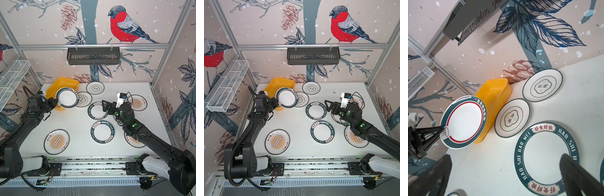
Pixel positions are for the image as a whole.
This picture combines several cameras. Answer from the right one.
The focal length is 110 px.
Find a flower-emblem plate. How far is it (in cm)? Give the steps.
Position in the image: (512, 118)
Opposite edges: (497, 134), (527, 101)
Size in pixels = √((527 − 497)² + (134 − 101)²) = 45 px
Actual size ≈ 18.1 cm
Distance = focal length × actual size ÷ size in pixels = 110 × 18.1 ÷ 45 = 44.2 cm
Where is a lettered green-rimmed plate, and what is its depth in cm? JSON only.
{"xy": [546, 157], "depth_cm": 30.7}
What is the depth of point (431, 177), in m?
0.070
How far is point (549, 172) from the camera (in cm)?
28.1
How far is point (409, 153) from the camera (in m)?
0.311
